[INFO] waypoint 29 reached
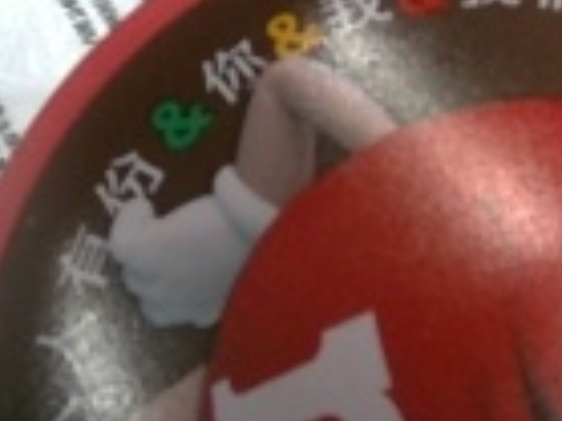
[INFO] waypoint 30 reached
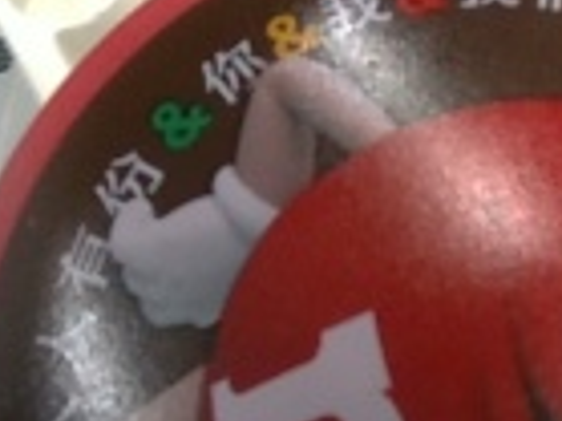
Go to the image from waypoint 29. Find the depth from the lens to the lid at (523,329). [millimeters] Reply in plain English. I'd say 65 mm.
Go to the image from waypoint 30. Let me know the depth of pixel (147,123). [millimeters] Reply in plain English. 70 mm.
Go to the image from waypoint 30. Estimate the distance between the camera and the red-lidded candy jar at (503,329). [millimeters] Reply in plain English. Maybe 66 mm.
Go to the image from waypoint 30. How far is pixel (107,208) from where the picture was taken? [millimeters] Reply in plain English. Roughly 68 mm from the viewpoint.
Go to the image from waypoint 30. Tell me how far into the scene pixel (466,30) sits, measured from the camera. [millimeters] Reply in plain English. Roughly 72 mm from the viewpoint.
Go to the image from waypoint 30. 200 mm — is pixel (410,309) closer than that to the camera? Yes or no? yes
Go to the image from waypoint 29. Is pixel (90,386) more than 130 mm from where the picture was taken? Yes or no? no
